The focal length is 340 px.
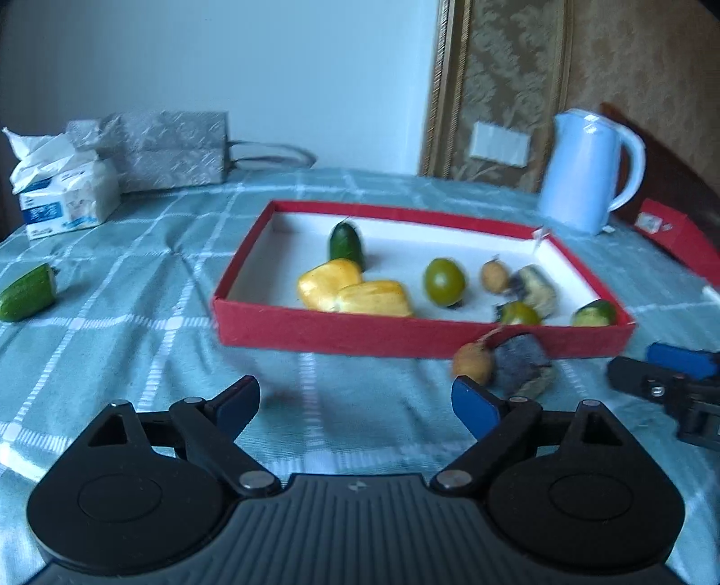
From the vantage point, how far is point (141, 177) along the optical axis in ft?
1.358

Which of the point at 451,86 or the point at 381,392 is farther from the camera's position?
the point at 451,86

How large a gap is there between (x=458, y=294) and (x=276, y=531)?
0.219 m

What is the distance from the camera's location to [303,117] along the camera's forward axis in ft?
2.255

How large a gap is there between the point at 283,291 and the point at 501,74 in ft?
2.577

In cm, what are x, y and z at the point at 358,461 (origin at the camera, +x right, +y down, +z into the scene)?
(0.1, 7.2, 13.9)

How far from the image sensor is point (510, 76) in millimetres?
640

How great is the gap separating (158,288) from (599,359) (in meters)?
0.359

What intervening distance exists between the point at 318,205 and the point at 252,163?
34.8 cm

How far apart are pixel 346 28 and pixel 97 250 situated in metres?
0.689

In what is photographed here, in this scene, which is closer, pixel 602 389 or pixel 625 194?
pixel 602 389

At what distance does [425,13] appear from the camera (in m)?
0.561

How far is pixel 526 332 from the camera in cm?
18.8

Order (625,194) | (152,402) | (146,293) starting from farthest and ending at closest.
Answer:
1. (625,194)
2. (146,293)
3. (152,402)

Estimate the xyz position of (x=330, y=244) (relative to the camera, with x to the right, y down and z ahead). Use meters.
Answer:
(-0.022, -0.045, 0.270)

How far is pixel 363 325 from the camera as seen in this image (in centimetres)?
18.4

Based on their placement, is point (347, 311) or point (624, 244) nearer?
point (347, 311)

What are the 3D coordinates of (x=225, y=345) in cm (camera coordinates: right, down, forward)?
(-8.0, 2.8, 19.3)

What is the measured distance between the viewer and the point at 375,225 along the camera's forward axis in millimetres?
345

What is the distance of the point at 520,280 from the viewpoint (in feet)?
0.836

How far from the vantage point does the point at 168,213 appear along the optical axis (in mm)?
371

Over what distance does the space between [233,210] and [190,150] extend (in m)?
0.161

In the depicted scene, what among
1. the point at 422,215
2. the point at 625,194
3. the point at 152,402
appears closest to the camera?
the point at 152,402
